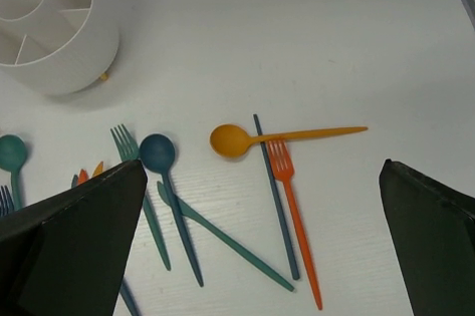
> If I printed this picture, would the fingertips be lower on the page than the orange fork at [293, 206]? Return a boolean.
False.
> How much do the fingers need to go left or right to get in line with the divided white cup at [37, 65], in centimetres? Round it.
25cm left to line up with the divided white cup at [37, 65].
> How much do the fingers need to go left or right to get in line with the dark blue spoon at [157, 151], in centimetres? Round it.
12cm left to line up with the dark blue spoon at [157, 151].
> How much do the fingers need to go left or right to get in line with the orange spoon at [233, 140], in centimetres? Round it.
3cm left to line up with the orange spoon at [233, 140].
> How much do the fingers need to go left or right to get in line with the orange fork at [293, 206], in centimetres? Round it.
3cm right to line up with the orange fork at [293, 206].
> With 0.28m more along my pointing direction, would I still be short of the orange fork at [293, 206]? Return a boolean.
False
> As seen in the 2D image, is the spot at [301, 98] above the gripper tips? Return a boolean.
True.
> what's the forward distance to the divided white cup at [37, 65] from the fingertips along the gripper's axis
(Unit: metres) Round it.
0.24m or so.
